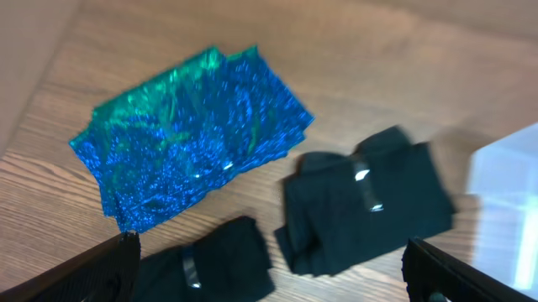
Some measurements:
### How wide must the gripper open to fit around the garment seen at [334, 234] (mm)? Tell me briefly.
Width-wise, the garment seen at [334, 234] comes in at 129 millimetres.

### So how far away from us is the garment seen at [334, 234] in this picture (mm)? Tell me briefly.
Seen from the camera, the garment seen at [334, 234] lies at a depth of 311 millimetres.

